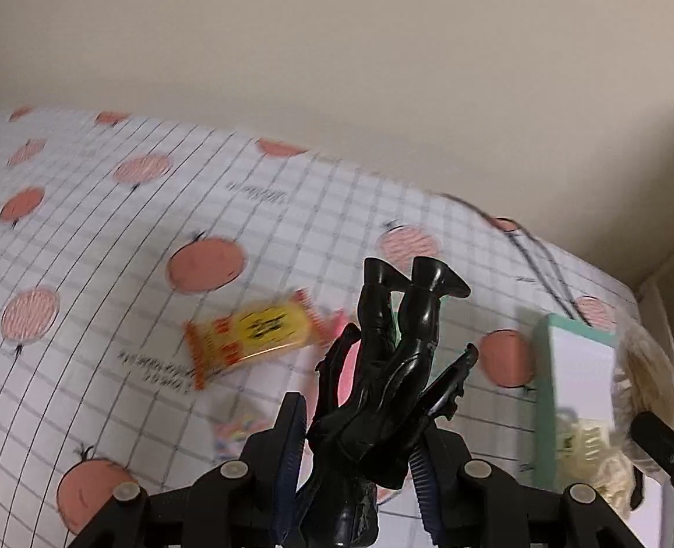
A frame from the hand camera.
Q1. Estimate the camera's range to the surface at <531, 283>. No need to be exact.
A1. Approximately 14 in

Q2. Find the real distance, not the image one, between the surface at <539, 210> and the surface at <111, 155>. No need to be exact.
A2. Approximately 22 in

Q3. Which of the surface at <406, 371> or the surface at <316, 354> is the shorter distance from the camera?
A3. The surface at <406, 371>

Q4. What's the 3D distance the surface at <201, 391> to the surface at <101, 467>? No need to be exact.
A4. Approximately 4 in

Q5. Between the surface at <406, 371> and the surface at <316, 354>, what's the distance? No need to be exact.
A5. Approximately 7 in

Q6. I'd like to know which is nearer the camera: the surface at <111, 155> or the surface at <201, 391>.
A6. The surface at <201, 391>

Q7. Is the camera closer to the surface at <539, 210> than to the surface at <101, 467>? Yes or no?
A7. No

